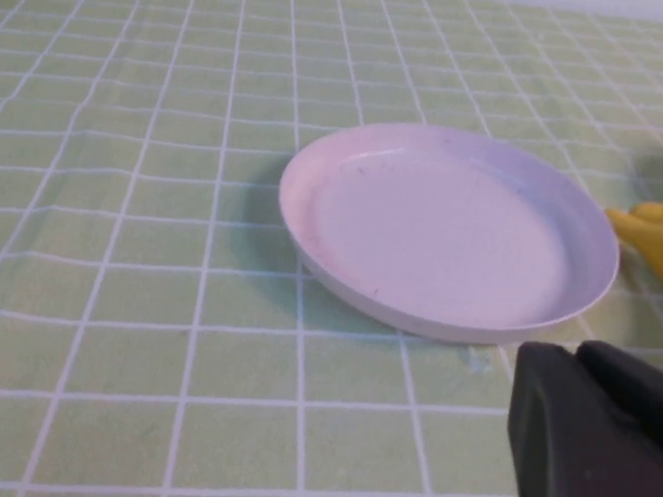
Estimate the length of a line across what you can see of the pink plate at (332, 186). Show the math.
True size ≈ 17.8 cm
Edges: (279, 189), (614, 279)
Apparent size = √((614 − 279)² + (279 − 189)²) = 347 px
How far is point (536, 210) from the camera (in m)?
0.384
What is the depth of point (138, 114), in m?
0.427
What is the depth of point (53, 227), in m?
0.326
